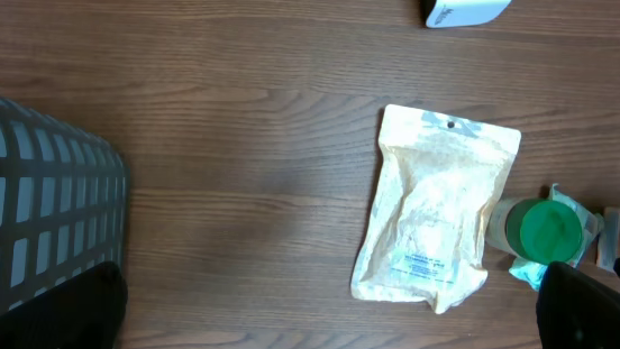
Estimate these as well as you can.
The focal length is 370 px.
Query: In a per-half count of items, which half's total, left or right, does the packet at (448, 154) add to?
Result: right
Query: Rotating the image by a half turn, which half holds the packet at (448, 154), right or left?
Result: left
